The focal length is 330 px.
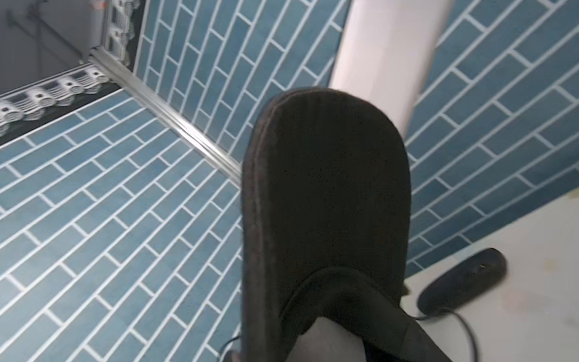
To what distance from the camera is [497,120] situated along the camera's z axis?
581mm

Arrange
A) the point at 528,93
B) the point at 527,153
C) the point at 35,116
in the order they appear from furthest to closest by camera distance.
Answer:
the point at 35,116 → the point at 527,153 → the point at 528,93

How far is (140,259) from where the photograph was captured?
60.3cm

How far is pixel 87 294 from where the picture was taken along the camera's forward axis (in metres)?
0.53

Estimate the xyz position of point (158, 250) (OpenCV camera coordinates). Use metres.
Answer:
(-0.263, 0.129, 0.630)

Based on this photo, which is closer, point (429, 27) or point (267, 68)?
point (429, 27)

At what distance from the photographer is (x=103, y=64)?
78.5cm

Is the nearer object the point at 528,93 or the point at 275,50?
the point at 528,93

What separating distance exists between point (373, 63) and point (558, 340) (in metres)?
0.44

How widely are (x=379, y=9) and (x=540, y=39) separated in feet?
1.49

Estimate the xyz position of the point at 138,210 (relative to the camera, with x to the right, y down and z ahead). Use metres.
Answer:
(-0.317, 0.057, 0.651)

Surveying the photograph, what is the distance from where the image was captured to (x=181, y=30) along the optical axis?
27.46 inches

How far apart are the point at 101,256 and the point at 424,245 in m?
0.66

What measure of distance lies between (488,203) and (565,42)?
272 millimetres

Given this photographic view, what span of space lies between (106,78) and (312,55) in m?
0.54

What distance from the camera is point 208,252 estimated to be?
68.4 cm

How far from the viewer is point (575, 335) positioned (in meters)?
0.43

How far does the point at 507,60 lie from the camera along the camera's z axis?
0.53 metres

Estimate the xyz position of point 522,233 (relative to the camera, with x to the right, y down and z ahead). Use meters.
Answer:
(0.378, 0.079, 0.592)

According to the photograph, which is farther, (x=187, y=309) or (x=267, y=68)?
(x=267, y=68)

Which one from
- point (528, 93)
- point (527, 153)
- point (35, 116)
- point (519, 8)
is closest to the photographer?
point (519, 8)

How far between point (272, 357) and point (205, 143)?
2.564 ft

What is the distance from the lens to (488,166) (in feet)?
2.05
